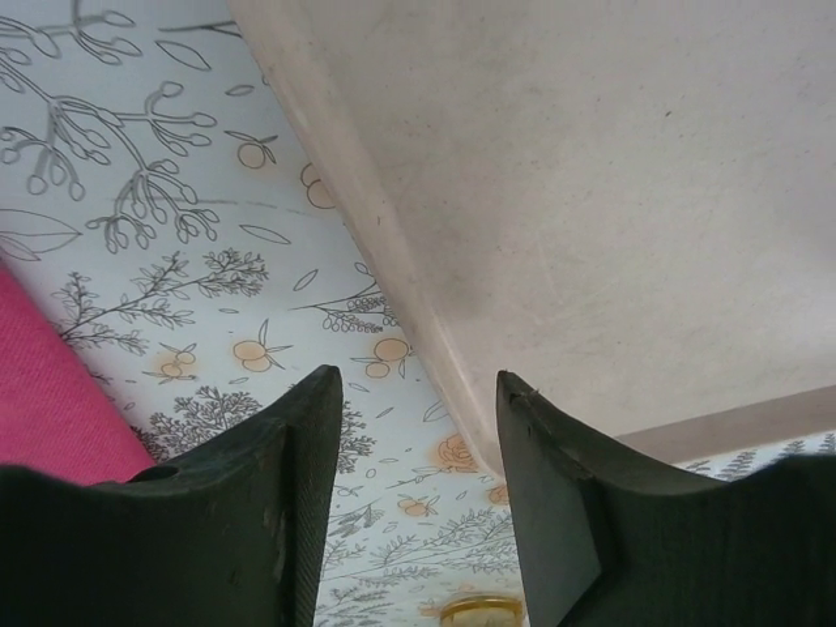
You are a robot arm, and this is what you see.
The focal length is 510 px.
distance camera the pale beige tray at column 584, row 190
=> 13.3 centimetres.
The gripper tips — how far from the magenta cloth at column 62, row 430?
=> 12.5 centimetres.
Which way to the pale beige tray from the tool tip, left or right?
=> Right.
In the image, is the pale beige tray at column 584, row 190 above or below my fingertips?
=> Above.
